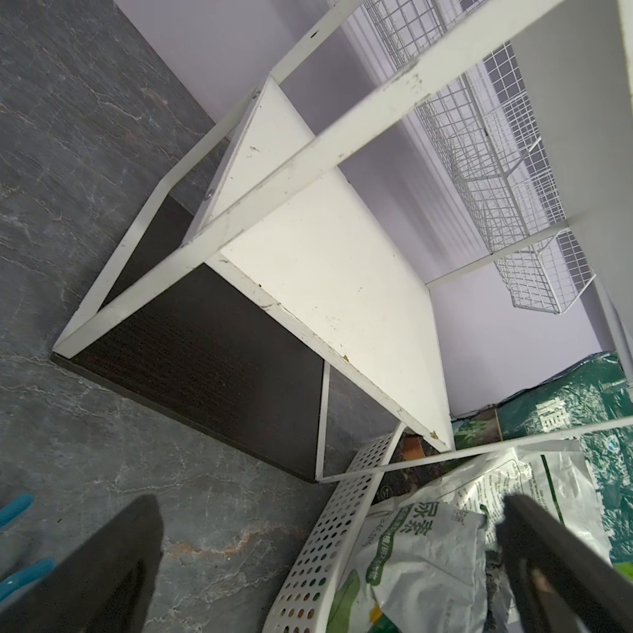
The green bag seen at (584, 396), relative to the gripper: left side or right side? Right.
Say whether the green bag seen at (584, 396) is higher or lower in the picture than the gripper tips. Higher.
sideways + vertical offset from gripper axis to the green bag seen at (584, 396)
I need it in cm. Right by 29.3 cm; down by 17.4 cm.
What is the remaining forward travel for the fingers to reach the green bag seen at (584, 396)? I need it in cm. Approximately 25.8 cm.
